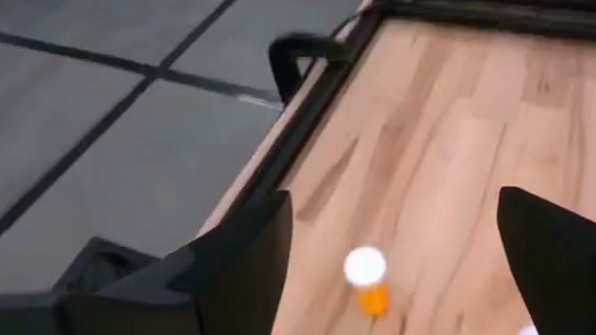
vertical TCP jog to the small vial seen at (365, 267) in wrist frame: 4.5 inches down.
the small vial seen at (365, 267) left-right offset relative to the gripper: 0.1 inches to the left.
forward reach from fingertips to the small vial seen at (365, 267): 5.0 inches.
